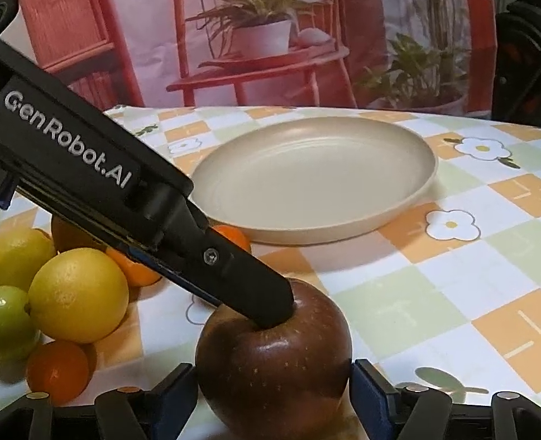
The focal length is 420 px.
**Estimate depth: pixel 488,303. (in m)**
0.203 meters.

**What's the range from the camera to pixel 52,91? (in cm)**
7.7 centimeters.

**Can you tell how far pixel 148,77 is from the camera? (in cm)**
91.7 centimeters.

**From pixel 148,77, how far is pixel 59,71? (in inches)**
8.5 inches.

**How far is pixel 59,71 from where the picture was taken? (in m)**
0.838 meters.

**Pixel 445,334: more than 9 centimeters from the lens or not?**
Yes.

